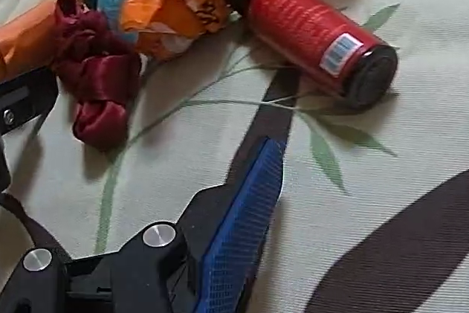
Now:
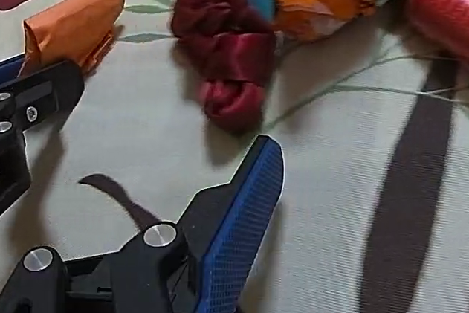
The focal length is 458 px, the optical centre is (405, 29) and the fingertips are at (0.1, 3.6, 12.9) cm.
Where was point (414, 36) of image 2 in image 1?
[261, 47]
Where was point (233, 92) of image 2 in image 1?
[96, 111]
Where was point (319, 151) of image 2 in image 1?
[171, 163]
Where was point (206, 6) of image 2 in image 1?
[73, 34]
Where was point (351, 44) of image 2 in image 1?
[202, 60]
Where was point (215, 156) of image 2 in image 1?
[89, 172]
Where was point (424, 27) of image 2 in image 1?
[264, 37]
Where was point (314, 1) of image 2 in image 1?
[149, 22]
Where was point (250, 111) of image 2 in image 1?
[110, 128]
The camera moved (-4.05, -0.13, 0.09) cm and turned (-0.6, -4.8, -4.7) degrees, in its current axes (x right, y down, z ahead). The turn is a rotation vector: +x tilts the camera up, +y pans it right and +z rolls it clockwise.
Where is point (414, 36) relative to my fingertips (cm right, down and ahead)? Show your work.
Match in image 1: (261, 47)
Lens distortion: small
Corrected for the turn = (261, 47) rotated by (0.6, 4.8, 4.7) degrees = (301, 32)
Shift in x = 301 − 414 = -113 px
Pixels from centre = 301 − 405 = -104 px
Depth = (focal length × move right − pixels from centre × move ahead) / shift = (458 × (-4.05) − (-104) × 0.09) / (-113) = (-1854.9 − (-9.36)) / (-113) = -1845.54 / (-113) = 16.3 cm
Right of the camera = (x − centre x) × depth / focal length = (414 − 405) × 16.3 / 458 = 0.3 cm
Down from the camera = (y − centre y) × depth / focal length = (36 − 29) × 16.3 / 458 = 0.2 cm
From the fingertips = (right, down, depth) − fingertips = (0.3, 0.2, 16.3) − (0.1, 3.6, 12.9) = (0.2, -3.4, 3.4) cm
Between the fingers? no
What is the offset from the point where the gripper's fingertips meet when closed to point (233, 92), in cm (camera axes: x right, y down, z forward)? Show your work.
Match in image 1: (96, 111)
Lens distortion: too large to triangulate
Estimated depth ≈ 13.1 cm
Right of the camera ≈ -5.2 cm
Down from the camera ≈ 1.9 cm
From the fingertips = (right, down, depth) − fingertips = (-5.2, 1.9, 13.1) − (0.1, 3.6, 12.9) = (-5.3, -1.7, 0.2) cm
Between the fingers? no
